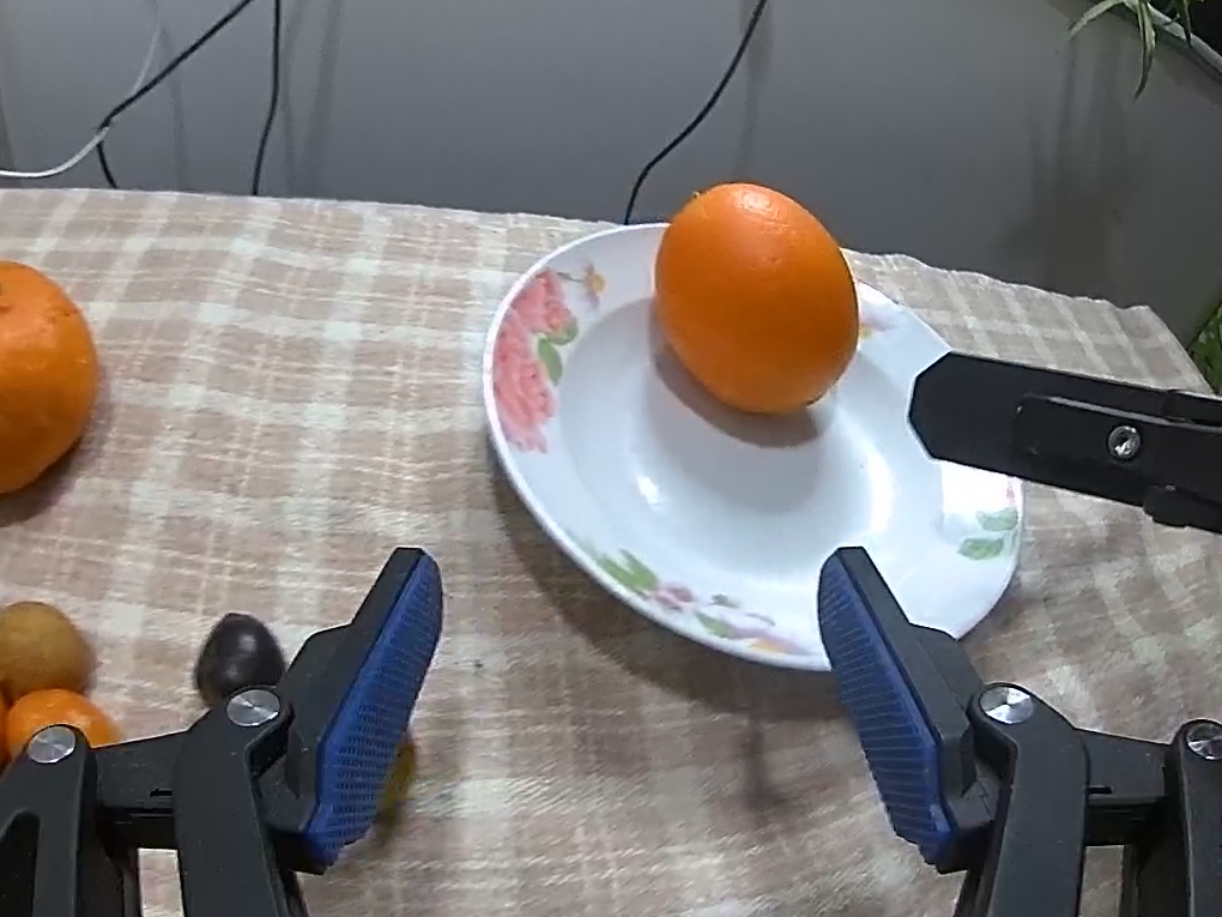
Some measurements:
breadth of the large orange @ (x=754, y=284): 2.9 inches
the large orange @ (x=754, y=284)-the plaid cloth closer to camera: the plaid cloth
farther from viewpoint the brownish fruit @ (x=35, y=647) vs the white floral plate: the white floral plate
